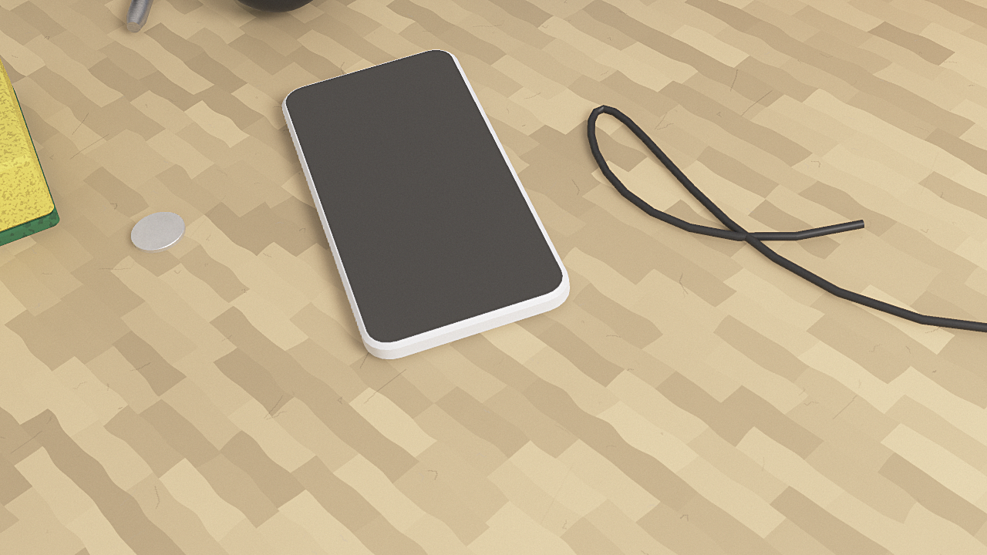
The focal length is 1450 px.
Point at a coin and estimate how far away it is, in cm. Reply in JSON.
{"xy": [158, 232], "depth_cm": 56.7}
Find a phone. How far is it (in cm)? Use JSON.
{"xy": [421, 205], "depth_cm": 55.1}
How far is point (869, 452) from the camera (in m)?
0.459
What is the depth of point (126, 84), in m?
0.640
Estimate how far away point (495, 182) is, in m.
0.555
